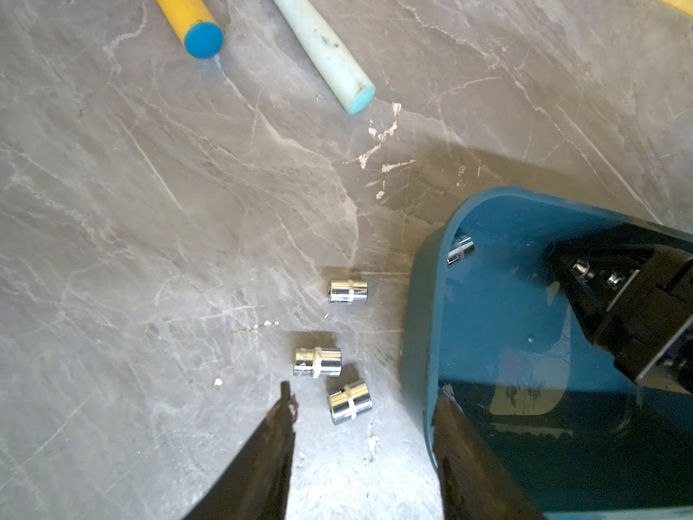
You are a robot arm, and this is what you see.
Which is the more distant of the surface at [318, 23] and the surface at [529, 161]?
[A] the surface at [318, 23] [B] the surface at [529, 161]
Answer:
B
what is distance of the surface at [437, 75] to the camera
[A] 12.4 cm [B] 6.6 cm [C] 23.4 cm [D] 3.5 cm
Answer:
C
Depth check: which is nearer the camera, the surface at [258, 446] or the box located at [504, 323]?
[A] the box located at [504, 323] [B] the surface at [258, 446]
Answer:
B
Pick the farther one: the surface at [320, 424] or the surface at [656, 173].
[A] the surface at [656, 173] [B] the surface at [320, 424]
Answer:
A
